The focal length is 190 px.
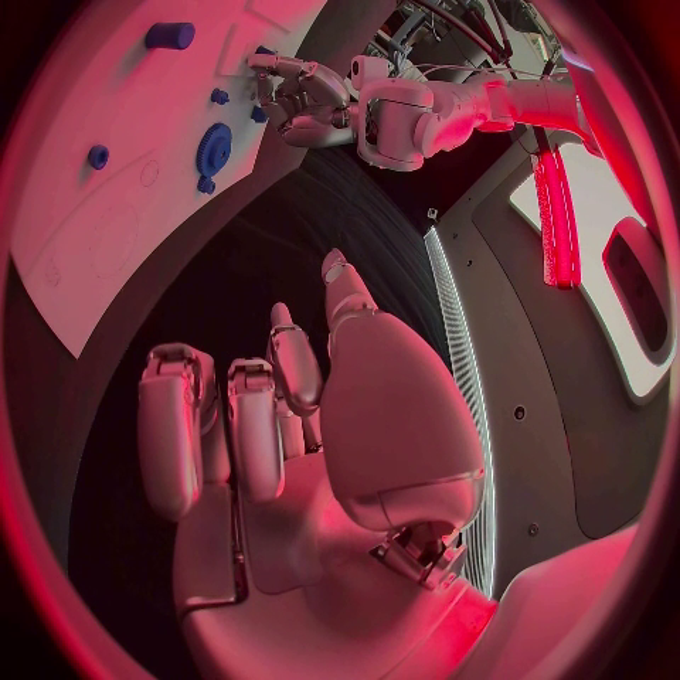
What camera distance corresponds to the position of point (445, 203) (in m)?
2.19

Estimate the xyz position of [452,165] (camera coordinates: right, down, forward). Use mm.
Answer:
(1565, -1858, 1839)

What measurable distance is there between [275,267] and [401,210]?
241.3 cm

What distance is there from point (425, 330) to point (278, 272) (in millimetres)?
1181

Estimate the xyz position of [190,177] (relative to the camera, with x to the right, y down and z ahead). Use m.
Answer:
(-0.184, -0.166, 0.169)

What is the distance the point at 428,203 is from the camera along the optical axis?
227.2 centimetres

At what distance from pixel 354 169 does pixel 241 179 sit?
2.21m

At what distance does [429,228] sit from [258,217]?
262.5cm

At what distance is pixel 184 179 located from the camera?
0.530 feet

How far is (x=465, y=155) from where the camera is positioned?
1.70m

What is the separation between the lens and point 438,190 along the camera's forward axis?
2.12 m

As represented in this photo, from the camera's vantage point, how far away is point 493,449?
930 mm

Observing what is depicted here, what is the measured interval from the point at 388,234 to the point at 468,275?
0.89 metres

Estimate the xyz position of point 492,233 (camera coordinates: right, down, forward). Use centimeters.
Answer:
(162.8, -88.4, 145.6)

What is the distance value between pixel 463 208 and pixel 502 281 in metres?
1.20

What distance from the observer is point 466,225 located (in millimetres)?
1821

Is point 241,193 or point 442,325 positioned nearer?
point 241,193

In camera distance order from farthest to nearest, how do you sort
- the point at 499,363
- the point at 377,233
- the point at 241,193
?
the point at 377,233, the point at 499,363, the point at 241,193

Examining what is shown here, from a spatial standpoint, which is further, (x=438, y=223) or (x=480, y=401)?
(x=438, y=223)

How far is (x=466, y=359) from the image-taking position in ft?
4.55

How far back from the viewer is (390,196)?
7.712ft

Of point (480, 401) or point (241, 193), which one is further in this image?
point (480, 401)

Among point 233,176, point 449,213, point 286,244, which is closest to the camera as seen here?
point 233,176
